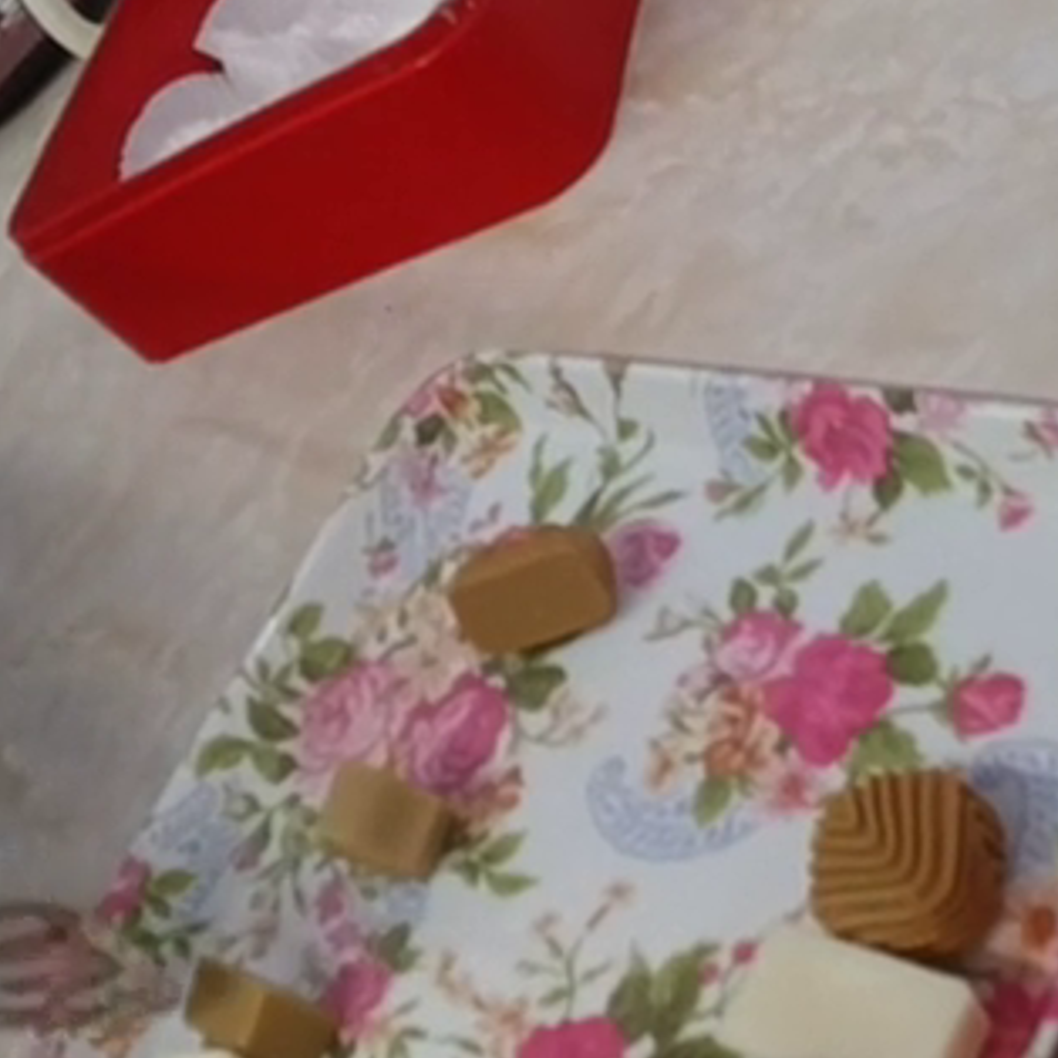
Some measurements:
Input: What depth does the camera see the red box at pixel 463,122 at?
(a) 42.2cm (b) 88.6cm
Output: (a) 42.2cm
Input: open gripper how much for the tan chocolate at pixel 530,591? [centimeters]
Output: 2.1cm.
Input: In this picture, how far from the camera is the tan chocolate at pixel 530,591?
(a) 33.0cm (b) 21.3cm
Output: (a) 33.0cm
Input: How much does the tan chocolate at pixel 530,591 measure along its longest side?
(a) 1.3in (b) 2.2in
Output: (a) 1.3in
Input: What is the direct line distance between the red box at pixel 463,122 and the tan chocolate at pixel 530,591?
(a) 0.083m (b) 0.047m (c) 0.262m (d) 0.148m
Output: (d) 0.148m
